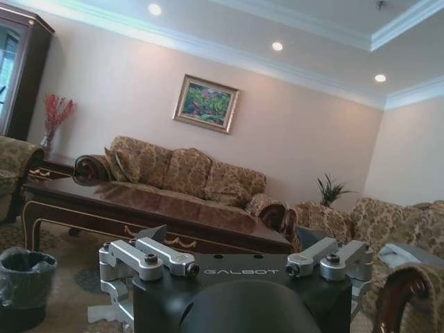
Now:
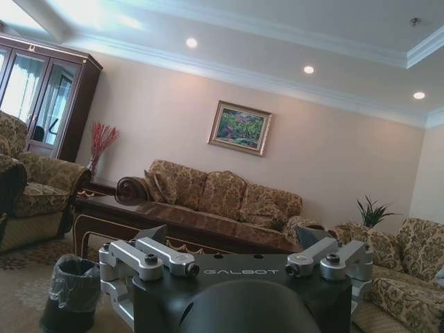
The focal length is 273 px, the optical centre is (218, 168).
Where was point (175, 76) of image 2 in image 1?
[137, 45]
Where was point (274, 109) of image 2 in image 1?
[241, 85]
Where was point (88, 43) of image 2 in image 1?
[35, 1]
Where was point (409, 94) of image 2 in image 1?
[371, 76]
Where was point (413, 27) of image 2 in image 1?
[378, 10]
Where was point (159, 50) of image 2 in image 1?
[119, 15]
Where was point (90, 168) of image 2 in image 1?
[45, 145]
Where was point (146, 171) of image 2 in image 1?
[106, 149]
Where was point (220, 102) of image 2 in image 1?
[186, 76]
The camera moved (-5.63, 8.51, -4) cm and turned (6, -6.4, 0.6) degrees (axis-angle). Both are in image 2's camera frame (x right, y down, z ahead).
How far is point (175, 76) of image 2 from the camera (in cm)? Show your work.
In image 1: (137, 45)
Lens distortion: small
Corrected for the turn = (137, 45) rotated by (-6, 6.4, -0.6) degrees = (171, 81)
Shift in y = 81 - 76 = 5 px, too small to triangulate
Depth by eye ≈ 399.0 cm
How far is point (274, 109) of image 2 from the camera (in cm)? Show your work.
In image 1: (241, 85)
Lens distortion: small
Corrected for the turn = (241, 85) rotated by (-6, 6.4, -0.6) degrees = (270, 114)
Shift in y = 114 - 109 = 5 px, too small to triangulate
Depth by eye ≈ 393.6 cm
